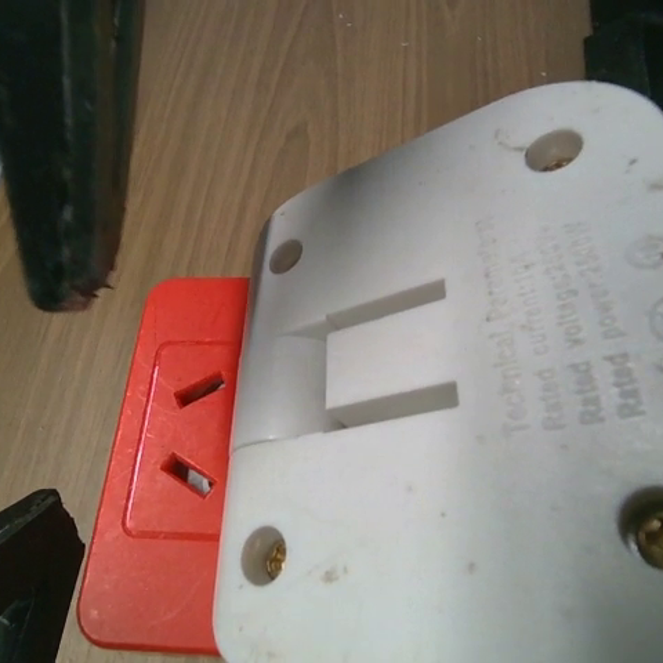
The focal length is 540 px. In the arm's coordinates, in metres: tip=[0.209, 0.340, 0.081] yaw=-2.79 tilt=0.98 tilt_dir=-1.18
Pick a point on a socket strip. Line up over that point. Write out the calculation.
Socket strip: pixel (482, 456)
Where the gripper would land: (296, 519)
Gap right in the picture ≈ 0.021 m
Gap up in the picture ≈ -0.004 m
Picture right, in the arm's axes = (cos(yaw), sin(yaw)) = (cos(-2.79), sin(-2.79)) = (-0.939, -0.344)
Picture up, in the arm's axes = (-sin(yaw), cos(yaw)) = (0.344, -0.939)
Move = gap right × picture right + gap up × picture up = 0.021 × (-0.939, -0.344) + (-0.004) × (0.344, -0.939) = (-0.021, -0.003) m
Goal = tip + move = (0.209, 0.340) + (-0.021, -0.003) = (0.188, 0.337) m
Length of the move = √((-0.021)² + (-0.003)²) = 0.021 m
Lined up to begin with (within 0.02 m)? 0.021 ≥ 0.02, so no
